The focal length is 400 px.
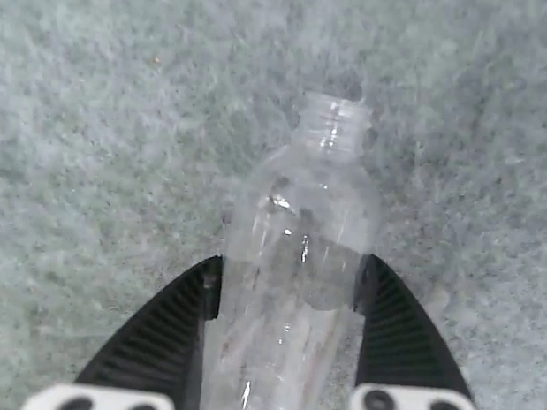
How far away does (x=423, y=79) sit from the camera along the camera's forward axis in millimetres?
124

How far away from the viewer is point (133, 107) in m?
0.125

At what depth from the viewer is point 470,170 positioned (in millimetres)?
135

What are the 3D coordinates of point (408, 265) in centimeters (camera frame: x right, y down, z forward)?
(5.0, 2.3, 14.7)

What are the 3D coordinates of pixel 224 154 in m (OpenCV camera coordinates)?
(-0.016, -0.017, 0.131)

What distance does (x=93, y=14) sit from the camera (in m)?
0.117

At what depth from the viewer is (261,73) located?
0.123 metres

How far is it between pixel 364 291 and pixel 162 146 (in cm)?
7.8

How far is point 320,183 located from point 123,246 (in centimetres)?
7.3

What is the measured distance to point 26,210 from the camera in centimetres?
13.6

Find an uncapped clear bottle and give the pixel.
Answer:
[299, 250]

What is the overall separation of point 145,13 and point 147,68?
15mm

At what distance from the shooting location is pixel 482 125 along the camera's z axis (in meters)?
0.130

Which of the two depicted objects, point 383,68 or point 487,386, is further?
point 487,386

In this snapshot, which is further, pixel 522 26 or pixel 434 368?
pixel 522 26

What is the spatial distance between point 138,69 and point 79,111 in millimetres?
23

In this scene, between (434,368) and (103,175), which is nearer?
(434,368)

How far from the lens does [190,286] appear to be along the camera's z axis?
0.114 meters
